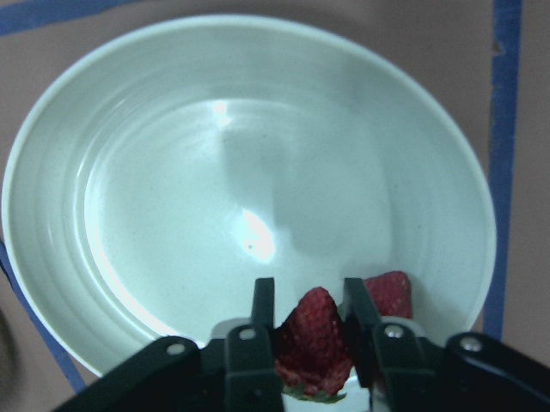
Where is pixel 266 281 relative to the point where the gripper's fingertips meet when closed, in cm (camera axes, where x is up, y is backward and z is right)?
(1.0, 0.9, -1.7)

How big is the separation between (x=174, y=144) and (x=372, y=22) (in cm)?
9.0

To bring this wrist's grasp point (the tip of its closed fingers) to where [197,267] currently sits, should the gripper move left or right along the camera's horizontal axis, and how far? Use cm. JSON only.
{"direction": "left", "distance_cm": 5.2}

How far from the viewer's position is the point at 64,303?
7.65 inches

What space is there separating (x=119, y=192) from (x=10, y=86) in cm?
6.1

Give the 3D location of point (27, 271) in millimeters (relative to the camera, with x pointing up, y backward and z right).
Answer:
(-30, -179, -114)

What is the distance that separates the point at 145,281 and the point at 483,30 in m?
0.181

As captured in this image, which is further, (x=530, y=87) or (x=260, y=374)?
(x=530, y=87)

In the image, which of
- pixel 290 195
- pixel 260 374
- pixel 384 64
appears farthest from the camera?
pixel 290 195

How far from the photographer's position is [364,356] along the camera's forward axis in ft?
0.393

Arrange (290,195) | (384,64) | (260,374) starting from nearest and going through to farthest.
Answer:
(260,374), (384,64), (290,195)

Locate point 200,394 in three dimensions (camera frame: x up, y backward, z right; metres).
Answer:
(-0.049, -0.102, -0.021)

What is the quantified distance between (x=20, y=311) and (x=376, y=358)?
0.683 ft

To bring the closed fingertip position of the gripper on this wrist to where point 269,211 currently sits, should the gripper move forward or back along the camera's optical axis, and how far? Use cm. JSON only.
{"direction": "forward", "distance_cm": 2.0}

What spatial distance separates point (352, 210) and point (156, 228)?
90 mm

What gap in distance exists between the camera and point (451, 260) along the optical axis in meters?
0.172

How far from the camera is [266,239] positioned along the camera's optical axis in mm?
186

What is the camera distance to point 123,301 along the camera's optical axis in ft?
0.664

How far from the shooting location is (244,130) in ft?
0.534

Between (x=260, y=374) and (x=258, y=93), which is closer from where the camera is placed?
(x=260, y=374)

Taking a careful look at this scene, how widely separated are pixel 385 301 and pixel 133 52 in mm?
134

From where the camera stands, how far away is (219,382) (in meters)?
0.094

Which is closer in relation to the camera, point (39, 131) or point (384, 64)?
point (384, 64)

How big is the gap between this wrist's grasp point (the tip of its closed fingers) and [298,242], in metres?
0.034

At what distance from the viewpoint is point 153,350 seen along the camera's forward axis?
0.104 metres

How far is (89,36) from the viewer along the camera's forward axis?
0.507ft

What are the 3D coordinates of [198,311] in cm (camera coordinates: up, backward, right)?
(-5.5, -20.6, -4.3)
